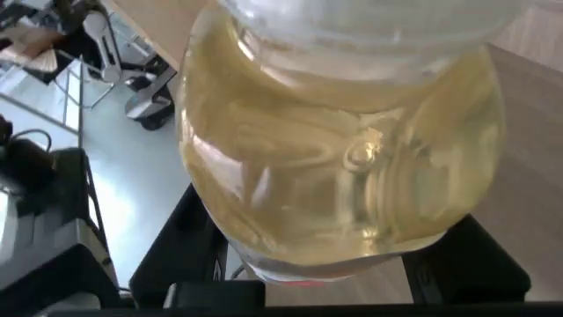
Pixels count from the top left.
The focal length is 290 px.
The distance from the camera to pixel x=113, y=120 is 2.33 metres.
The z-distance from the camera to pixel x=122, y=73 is 1.78 metres.
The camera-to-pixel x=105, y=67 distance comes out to 1.71 metres.
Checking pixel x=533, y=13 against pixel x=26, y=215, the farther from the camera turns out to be pixel x=26, y=215.
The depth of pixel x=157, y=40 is 0.74 metres.
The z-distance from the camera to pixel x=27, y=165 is 0.48 metres.
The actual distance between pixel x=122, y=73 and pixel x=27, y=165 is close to 1.51 metres.
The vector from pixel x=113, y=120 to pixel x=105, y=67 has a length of 0.73 metres.
